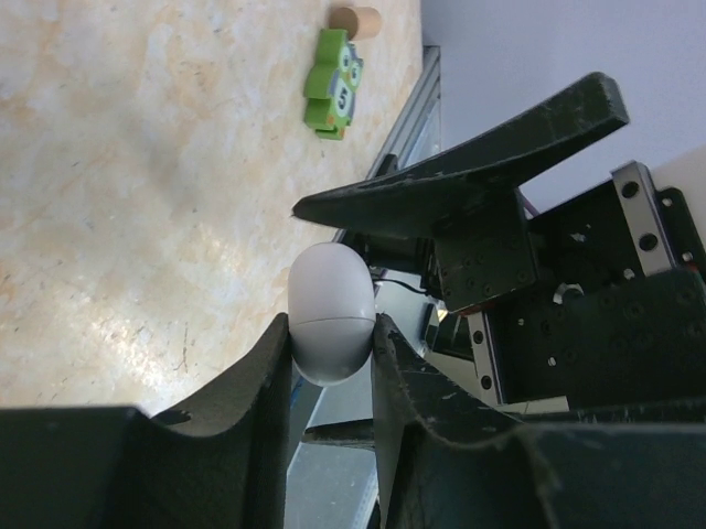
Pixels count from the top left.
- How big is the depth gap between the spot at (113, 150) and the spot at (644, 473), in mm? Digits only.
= 166
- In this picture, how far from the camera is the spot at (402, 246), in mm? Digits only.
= 473
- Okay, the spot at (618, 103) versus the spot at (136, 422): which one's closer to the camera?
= spot at (136, 422)
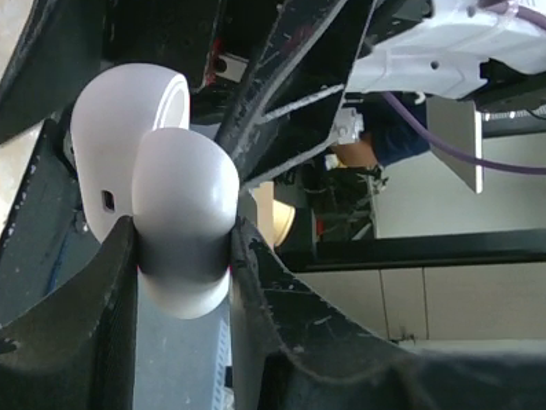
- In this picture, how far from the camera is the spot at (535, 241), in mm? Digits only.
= 4416
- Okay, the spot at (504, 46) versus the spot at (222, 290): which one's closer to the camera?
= spot at (222, 290)
